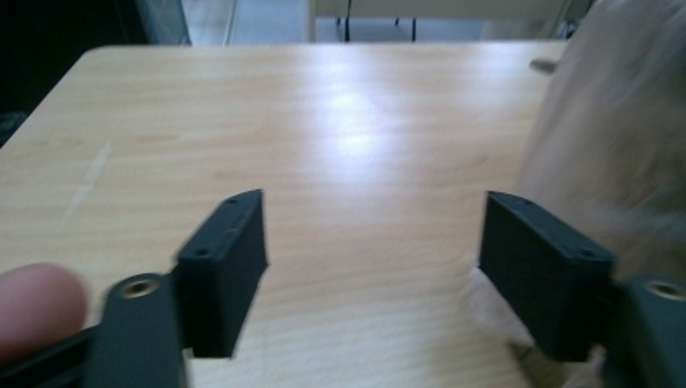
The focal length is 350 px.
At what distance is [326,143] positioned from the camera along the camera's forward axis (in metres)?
0.294

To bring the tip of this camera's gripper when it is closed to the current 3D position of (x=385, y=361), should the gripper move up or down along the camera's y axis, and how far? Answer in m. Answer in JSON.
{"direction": "down", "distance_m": 0.073}

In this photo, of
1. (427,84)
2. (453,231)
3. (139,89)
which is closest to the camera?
(453,231)

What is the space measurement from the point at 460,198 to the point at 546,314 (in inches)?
7.26

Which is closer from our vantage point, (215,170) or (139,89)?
(215,170)

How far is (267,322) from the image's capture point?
179 millimetres

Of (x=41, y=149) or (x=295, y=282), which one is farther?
(x=41, y=149)

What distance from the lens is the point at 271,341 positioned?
6.78 inches

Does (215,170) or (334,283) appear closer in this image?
(334,283)

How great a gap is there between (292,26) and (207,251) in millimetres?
2441

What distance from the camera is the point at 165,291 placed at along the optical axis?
65 millimetres

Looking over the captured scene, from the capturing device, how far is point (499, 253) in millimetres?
94

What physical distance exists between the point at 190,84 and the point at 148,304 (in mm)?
342

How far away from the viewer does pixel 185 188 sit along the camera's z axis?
246mm

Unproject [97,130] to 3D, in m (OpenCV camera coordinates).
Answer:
(-0.204, -0.053, 0.290)

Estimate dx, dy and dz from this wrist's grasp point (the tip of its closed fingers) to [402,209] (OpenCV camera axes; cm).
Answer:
(3.1, 0.3, 12.9)

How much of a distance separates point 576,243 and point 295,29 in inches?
94.74

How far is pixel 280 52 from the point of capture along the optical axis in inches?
16.65

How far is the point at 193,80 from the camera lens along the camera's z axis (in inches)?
14.24

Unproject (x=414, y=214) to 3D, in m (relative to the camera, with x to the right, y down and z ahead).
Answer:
(0.049, 0.014, 0.240)

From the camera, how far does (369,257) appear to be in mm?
212

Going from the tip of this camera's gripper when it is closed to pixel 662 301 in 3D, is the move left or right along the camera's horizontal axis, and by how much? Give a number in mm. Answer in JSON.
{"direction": "right", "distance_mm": 46}

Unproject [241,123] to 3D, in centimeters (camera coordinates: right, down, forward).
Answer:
(-8.9, -6.2, 30.8)

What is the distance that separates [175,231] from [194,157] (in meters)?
0.074

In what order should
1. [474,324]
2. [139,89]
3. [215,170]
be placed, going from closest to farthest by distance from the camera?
[474,324] < [215,170] < [139,89]

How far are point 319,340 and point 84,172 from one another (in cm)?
21.2

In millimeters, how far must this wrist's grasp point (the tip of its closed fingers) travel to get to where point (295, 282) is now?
100
